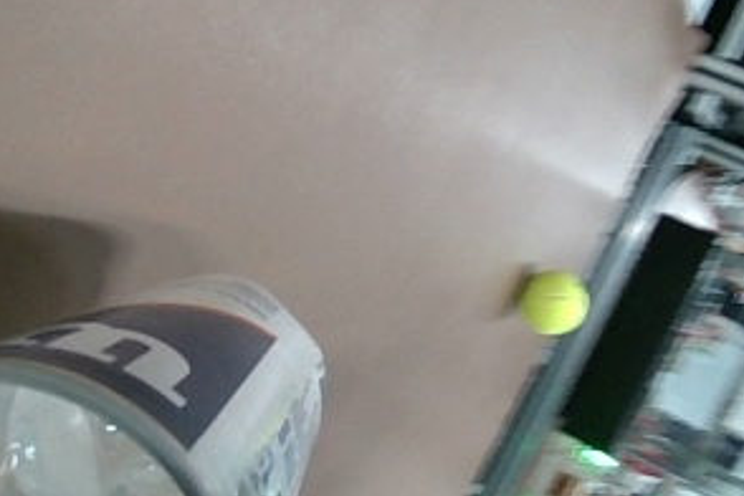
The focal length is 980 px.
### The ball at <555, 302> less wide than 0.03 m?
no

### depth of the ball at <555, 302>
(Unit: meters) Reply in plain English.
Judging by eye, the ball at <555, 302> is 1.027 m from the camera.

